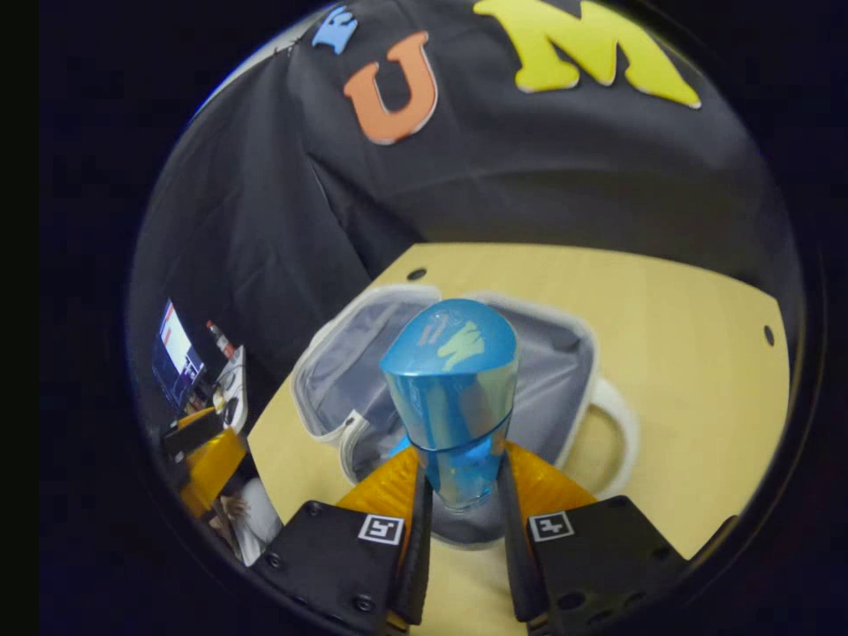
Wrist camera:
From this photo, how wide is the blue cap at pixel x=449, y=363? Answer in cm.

3.9 cm

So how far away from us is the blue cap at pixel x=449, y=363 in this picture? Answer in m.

0.072 m

